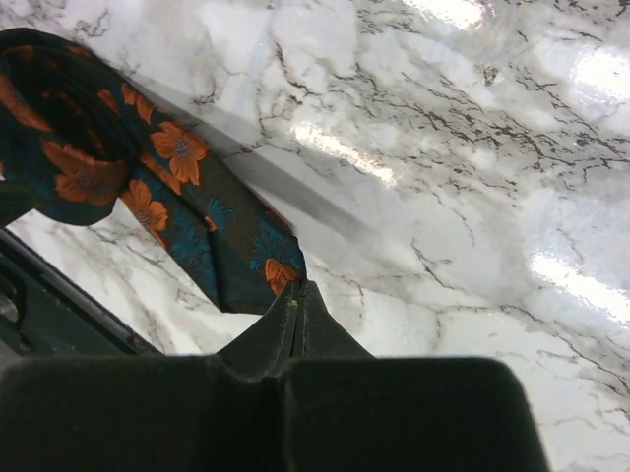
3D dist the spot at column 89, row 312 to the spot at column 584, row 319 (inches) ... 14.4
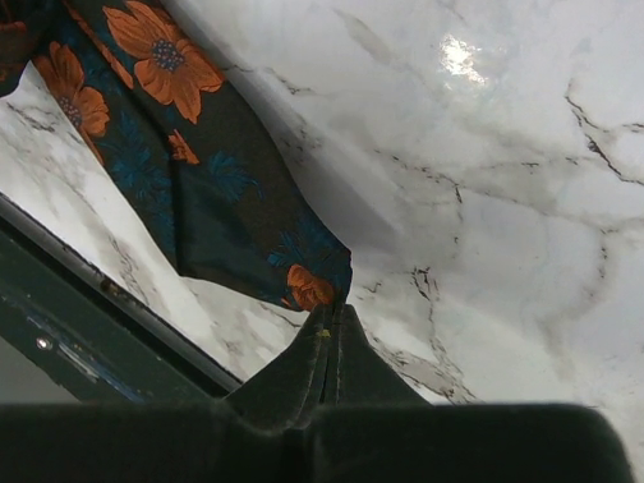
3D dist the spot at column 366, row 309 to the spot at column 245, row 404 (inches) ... 4.4
